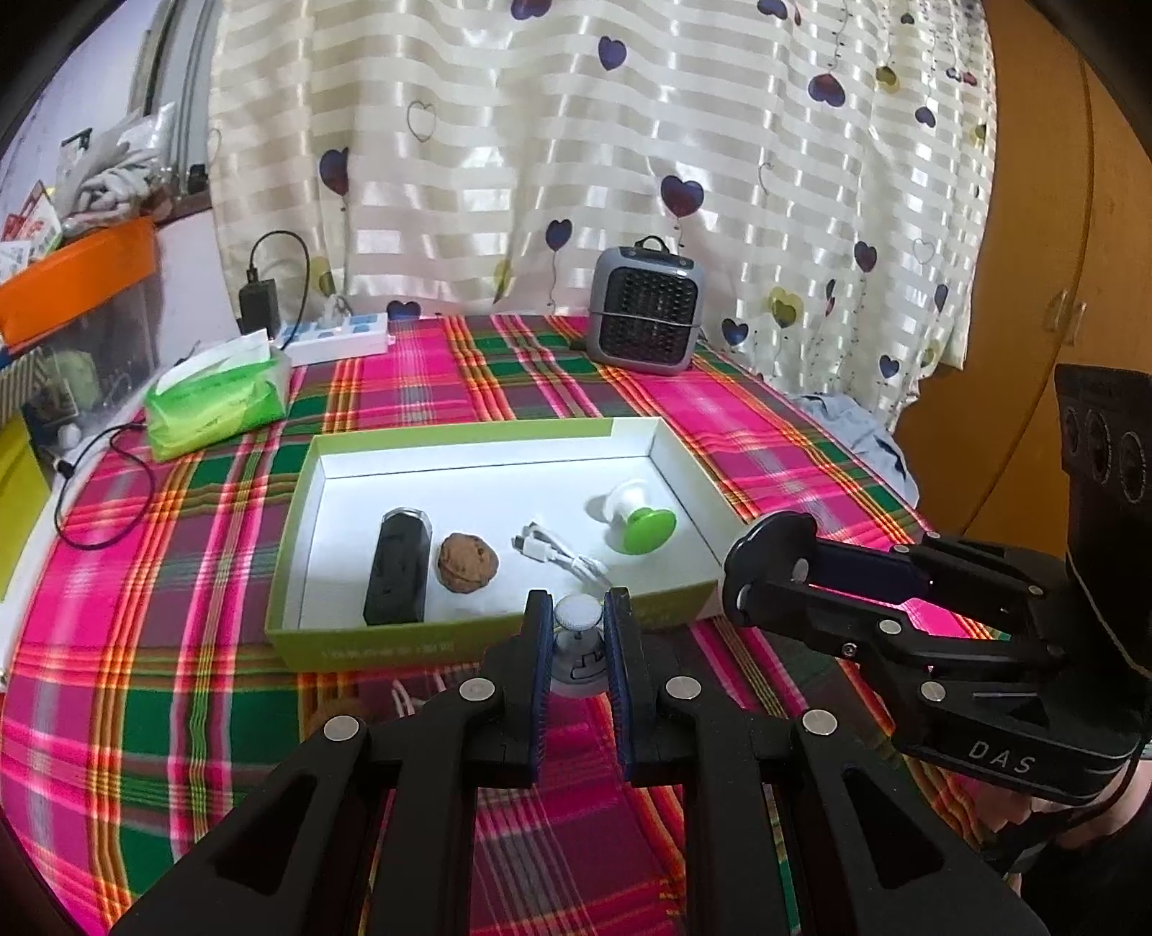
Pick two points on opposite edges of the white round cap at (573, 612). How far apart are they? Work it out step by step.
Actual span ≈ 1.2 cm
Opposite edges: (554, 612), (601, 612)
Span in the image = 601 − 554 = 47 px
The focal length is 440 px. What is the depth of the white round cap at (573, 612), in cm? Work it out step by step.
Depth = focal length × actual span ÷ span in the image = 440 × 1.2 ÷ 47 = 11.2 cm
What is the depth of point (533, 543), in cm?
23.8
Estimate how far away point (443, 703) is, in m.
0.073
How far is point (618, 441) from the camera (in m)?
0.317
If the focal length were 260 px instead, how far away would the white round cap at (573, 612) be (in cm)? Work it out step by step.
Depth = focal length × actual span ÷ span in the image = 260 × 1.2 ÷ 47 = 6.6 cm
